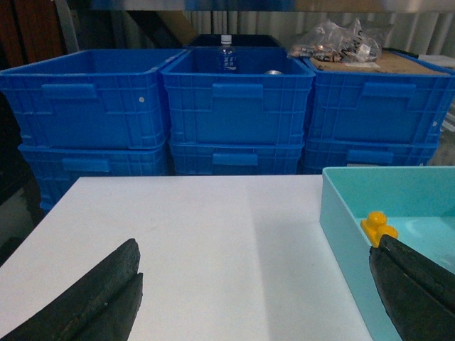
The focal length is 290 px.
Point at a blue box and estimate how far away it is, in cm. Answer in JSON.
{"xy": [95, 99], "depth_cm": 55.3}
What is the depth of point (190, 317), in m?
0.343
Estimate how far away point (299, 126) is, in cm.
63.4
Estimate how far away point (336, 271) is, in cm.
40.2
